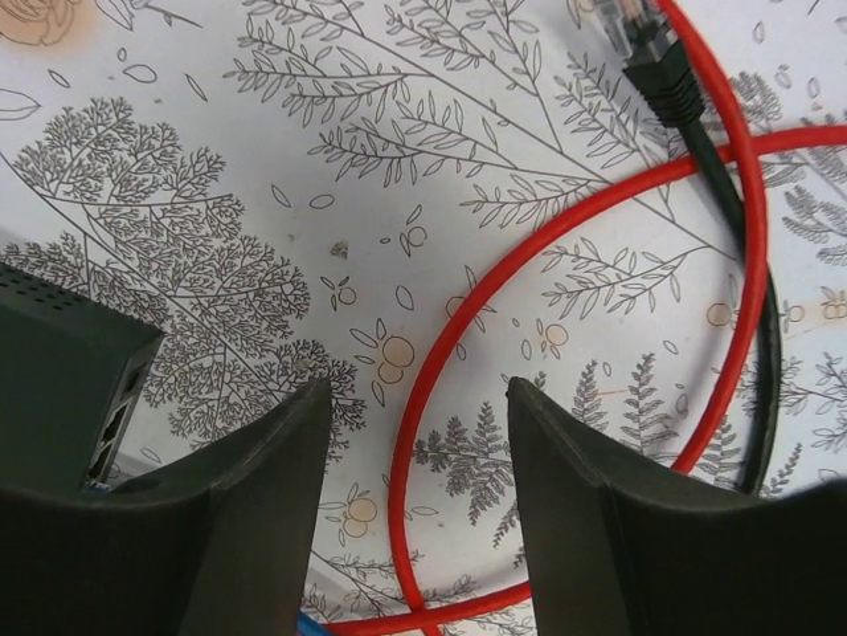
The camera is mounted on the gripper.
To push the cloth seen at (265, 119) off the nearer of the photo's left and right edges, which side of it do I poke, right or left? right
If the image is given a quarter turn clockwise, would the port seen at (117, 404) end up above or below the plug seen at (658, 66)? above
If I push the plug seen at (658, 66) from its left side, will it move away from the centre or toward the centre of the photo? away from the centre
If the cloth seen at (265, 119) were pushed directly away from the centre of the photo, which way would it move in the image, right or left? left
